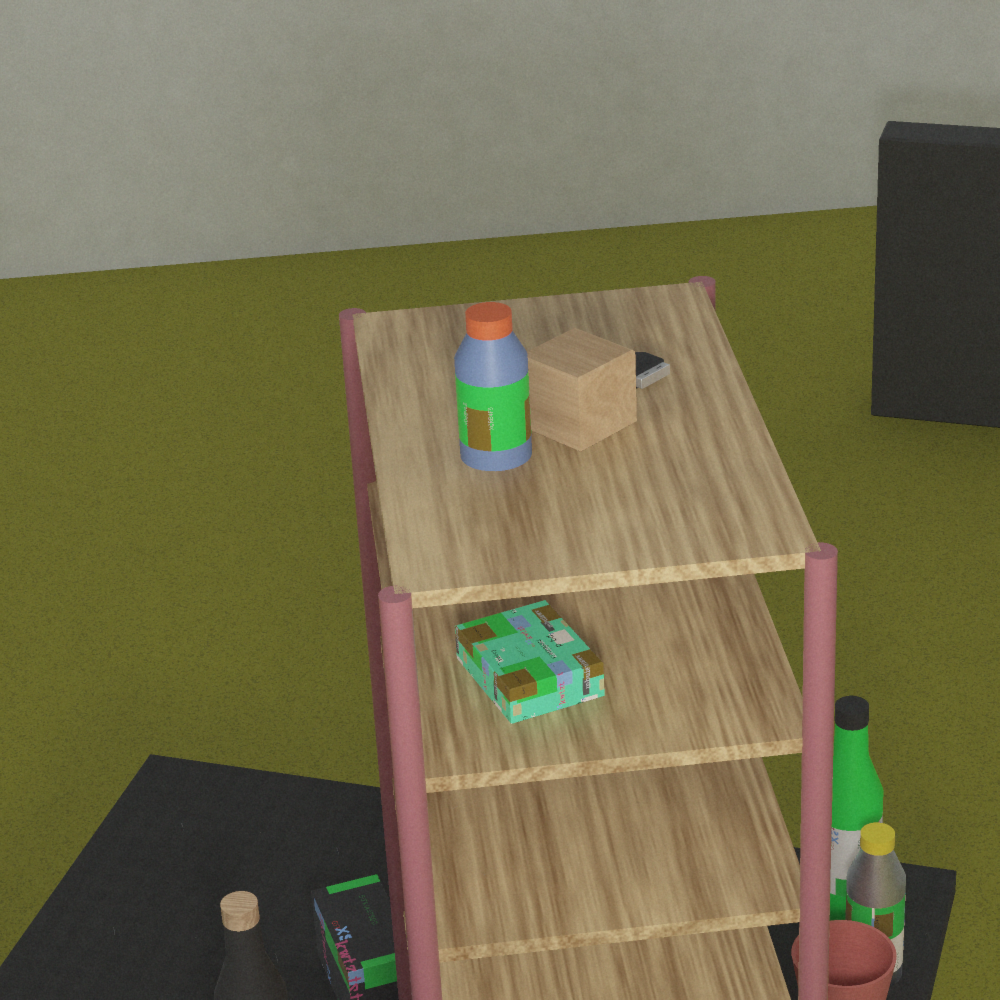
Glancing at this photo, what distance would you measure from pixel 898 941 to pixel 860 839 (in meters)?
0.108

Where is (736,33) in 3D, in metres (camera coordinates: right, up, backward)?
(0.478, 0.942, -5.120)

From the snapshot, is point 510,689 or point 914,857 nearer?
point 510,689

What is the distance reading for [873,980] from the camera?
2.222m

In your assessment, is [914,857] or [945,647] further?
[945,647]

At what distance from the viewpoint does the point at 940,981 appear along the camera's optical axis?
10.552 ft

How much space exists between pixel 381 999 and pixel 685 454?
0.761m

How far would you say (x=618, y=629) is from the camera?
1748mm

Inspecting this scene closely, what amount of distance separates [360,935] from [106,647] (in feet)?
5.978

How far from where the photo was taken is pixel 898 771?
141.99 inches

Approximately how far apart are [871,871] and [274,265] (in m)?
3.217

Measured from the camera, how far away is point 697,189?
207.88 inches

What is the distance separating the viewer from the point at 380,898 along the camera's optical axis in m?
2.285

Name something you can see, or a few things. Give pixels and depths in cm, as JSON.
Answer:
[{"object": "bottle", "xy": [492, 391], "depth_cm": 163.5}]

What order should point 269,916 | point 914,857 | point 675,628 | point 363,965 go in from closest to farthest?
1. point 675,628
2. point 363,965
3. point 269,916
4. point 914,857

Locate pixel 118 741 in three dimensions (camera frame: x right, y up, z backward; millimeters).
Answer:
(-566, -359, -3763)

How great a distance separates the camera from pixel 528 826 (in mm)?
1788

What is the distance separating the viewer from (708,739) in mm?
1630
